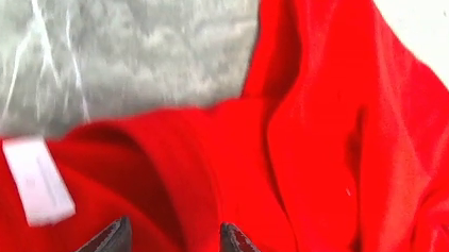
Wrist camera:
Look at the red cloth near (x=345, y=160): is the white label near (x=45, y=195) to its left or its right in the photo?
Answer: Left.
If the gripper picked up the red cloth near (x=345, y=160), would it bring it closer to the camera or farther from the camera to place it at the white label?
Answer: Closer.
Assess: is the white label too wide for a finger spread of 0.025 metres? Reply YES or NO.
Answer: NO.
